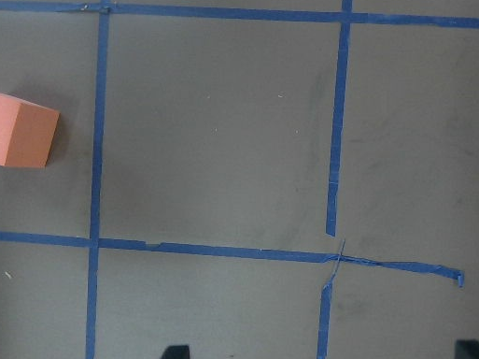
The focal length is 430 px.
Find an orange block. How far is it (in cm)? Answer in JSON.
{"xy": [21, 125], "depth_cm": 39.5}
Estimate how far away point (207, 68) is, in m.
0.434
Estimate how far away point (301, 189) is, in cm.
43.6
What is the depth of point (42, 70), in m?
0.444
